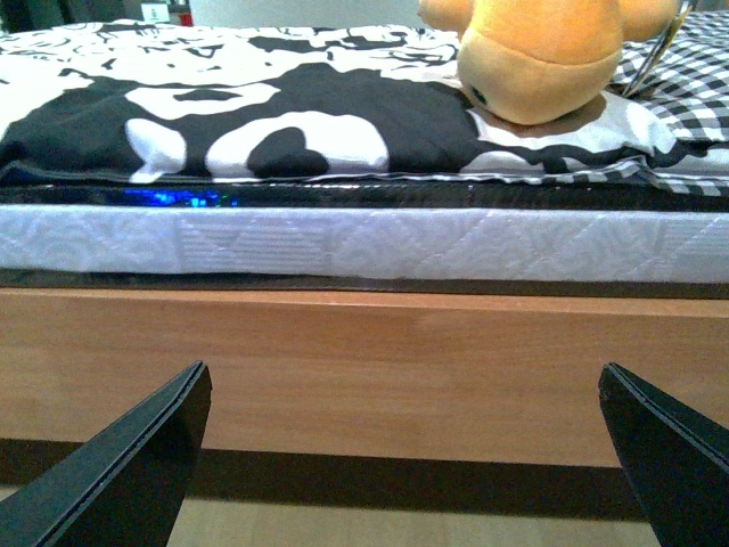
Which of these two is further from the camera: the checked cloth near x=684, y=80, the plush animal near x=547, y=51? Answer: the checked cloth
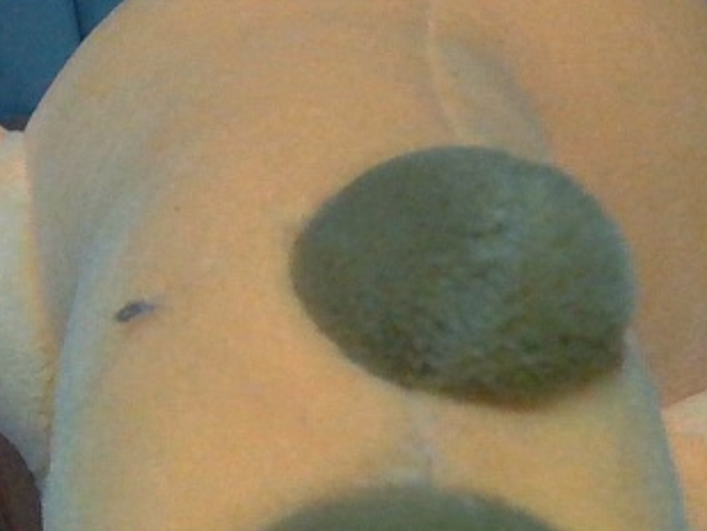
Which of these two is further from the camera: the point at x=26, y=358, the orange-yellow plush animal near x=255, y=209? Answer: the point at x=26, y=358
